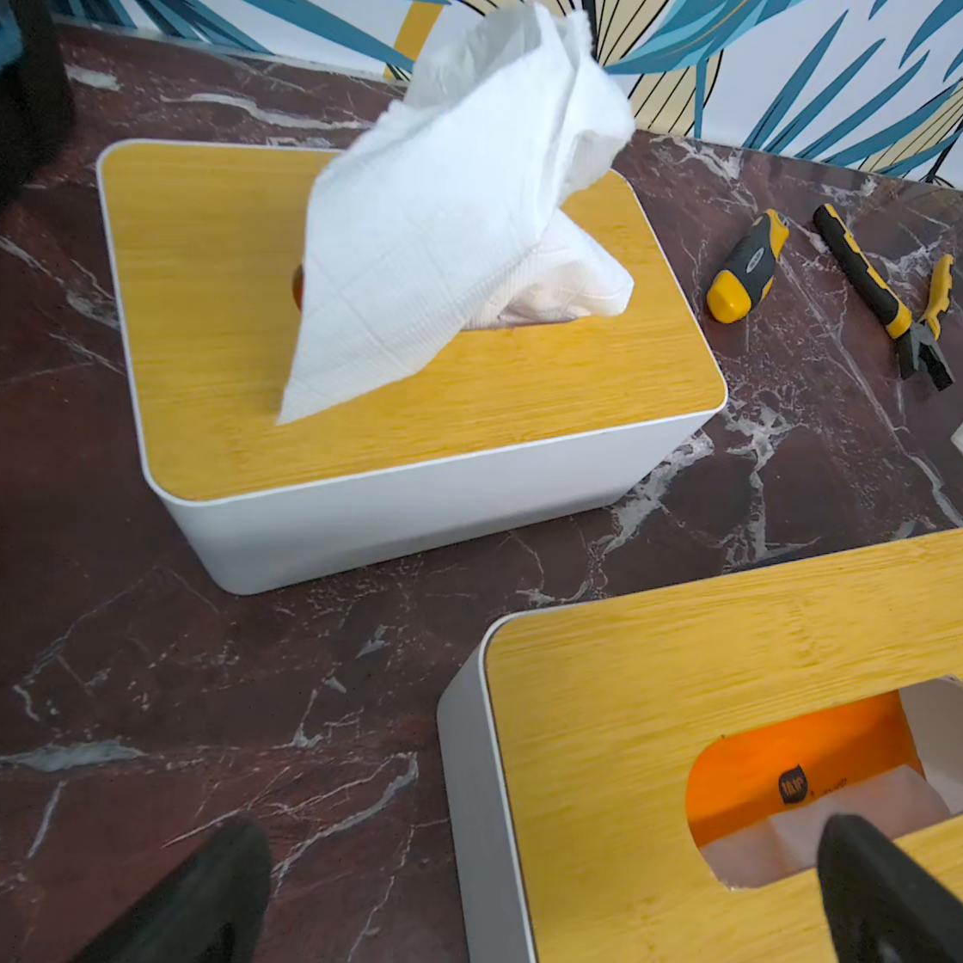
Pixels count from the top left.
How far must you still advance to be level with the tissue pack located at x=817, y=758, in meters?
~0.085 m

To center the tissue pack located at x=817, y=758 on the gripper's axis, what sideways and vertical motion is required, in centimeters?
right 9.8 cm / down 7.8 cm

